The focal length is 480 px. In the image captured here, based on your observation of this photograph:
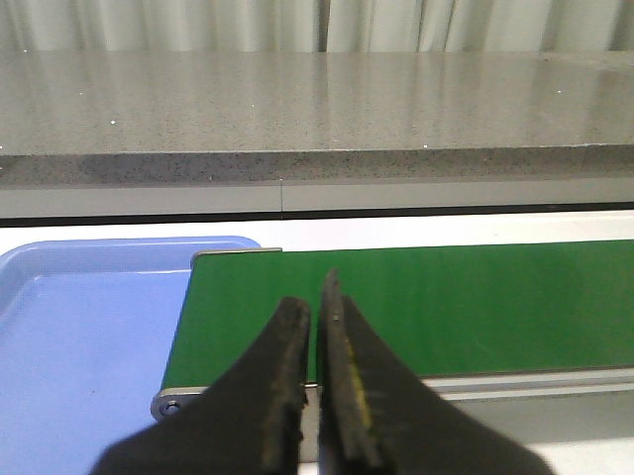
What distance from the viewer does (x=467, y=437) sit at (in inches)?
2.51

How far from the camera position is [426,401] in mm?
72

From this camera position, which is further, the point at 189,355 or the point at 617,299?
the point at 617,299

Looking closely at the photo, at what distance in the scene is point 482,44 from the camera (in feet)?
3.742

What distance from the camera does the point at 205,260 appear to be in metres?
0.418

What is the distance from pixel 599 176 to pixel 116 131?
614mm

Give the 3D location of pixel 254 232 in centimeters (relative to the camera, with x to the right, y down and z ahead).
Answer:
(-7.8, 2.0, 59.5)

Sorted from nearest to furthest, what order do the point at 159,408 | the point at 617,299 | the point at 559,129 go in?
the point at 159,408, the point at 617,299, the point at 559,129

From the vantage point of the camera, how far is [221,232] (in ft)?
1.944

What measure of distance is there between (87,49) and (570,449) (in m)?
1.166

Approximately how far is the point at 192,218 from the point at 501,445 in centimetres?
57.9

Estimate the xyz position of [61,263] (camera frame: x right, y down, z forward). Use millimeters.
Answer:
(-263, 50, 504)

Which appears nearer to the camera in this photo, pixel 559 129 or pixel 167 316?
pixel 167 316

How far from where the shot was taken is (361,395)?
73 mm

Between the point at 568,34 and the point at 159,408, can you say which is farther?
the point at 568,34

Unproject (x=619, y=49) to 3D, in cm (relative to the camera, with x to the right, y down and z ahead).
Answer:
(71.5, -39.2, 115.9)

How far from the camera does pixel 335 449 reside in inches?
3.07

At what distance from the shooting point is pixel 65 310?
459 mm

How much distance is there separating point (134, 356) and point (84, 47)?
3.066 feet

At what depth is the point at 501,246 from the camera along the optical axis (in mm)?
440

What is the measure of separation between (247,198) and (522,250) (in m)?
0.322

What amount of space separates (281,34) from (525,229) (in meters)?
0.726

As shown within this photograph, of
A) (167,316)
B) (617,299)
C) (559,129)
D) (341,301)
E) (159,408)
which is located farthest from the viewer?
(559,129)
